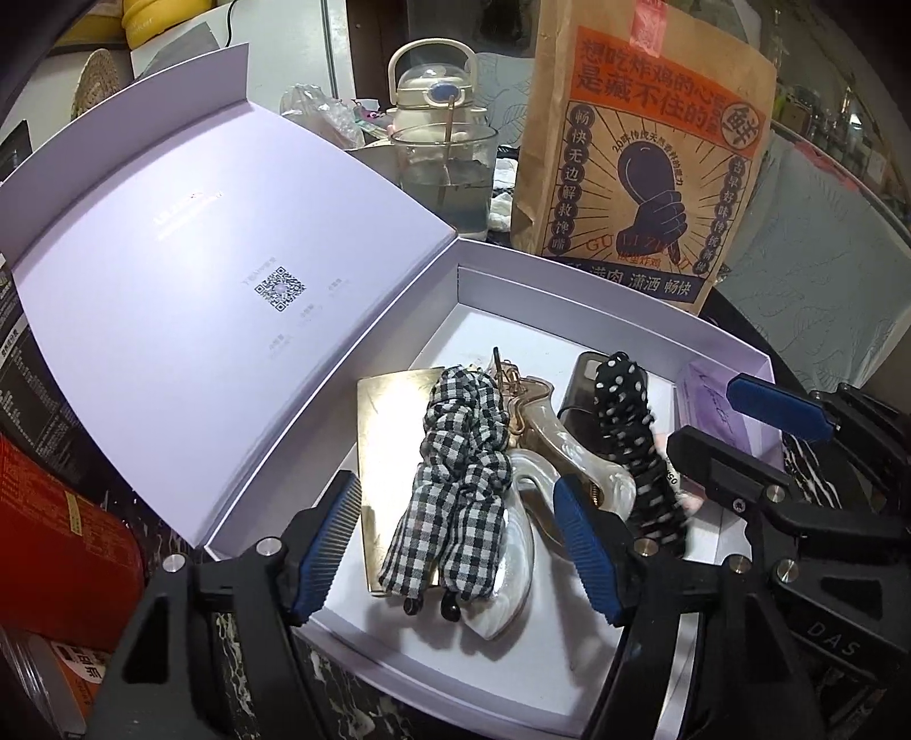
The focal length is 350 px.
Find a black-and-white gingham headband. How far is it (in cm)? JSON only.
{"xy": [456, 484], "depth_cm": 11.3}
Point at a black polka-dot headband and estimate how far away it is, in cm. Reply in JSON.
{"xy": [638, 444], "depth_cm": 12.8}
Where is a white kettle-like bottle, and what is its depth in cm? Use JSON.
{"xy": [433, 91], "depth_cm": 24.2}
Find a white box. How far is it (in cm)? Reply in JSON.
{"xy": [607, 308], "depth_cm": 19.5}
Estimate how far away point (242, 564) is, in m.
0.064
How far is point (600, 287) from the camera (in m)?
0.188
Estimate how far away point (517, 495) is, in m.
0.131
